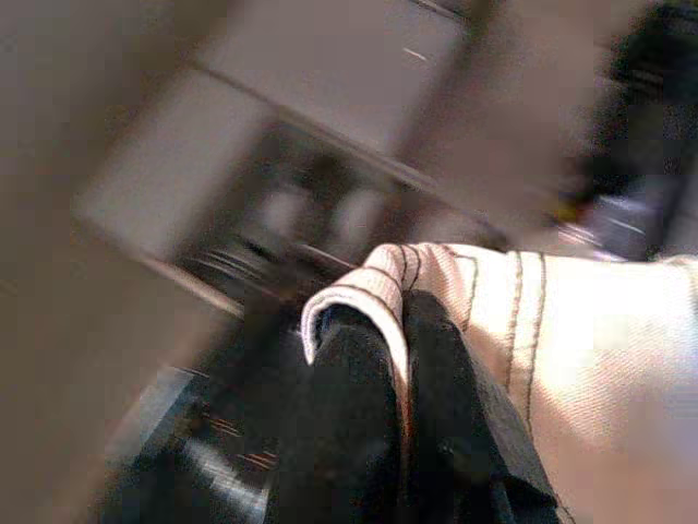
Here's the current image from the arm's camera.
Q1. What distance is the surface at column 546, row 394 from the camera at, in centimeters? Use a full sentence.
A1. The camera depth at the surface at column 546, row 394 is 10.2 centimetres.

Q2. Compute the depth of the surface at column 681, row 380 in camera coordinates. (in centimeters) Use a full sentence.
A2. The surface at column 681, row 380 has a depth from the camera of 10.1 centimetres.

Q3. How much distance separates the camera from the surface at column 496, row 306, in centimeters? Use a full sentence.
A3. Relative to the camera, the surface at column 496, row 306 sits at a depth of 10.6 centimetres.

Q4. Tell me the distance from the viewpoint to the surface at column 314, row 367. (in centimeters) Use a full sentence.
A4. The estimated depth of the surface at column 314, row 367 from the camera is 6.9 centimetres.

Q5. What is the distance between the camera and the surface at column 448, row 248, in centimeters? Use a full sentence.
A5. From the viewpoint of this photo, the surface at column 448, row 248 is 10.8 centimetres away.

